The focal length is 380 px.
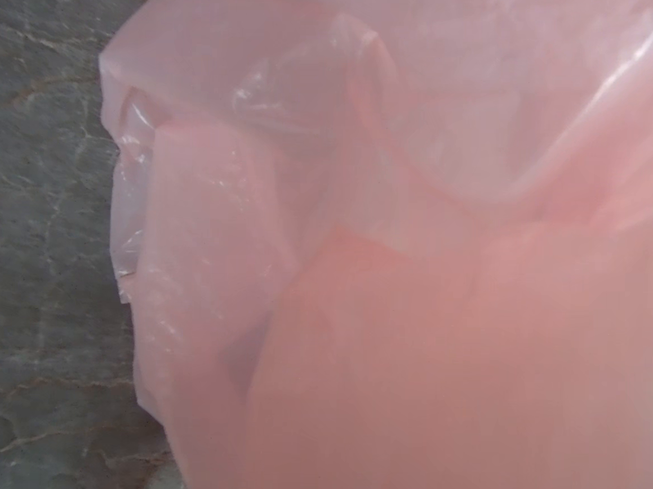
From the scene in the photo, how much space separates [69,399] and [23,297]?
32mm

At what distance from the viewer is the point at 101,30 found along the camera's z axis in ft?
0.50

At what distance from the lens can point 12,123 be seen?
140 mm

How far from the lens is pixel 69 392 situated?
0.13m

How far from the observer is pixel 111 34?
15.4cm

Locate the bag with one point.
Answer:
(493,205)

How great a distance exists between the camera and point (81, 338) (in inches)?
5.37

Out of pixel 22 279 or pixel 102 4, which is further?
pixel 102 4

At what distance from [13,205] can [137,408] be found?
0.235 ft

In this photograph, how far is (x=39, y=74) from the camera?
14.4 cm

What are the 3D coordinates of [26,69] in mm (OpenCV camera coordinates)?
(-97, -54, 143)

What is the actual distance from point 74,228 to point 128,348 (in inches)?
1.62

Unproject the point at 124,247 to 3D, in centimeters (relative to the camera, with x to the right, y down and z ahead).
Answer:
(-6.7, 0.1, 14.3)

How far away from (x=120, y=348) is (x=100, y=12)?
0.11 meters

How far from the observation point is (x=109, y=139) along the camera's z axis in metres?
0.15

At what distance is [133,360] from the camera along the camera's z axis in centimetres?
14.0
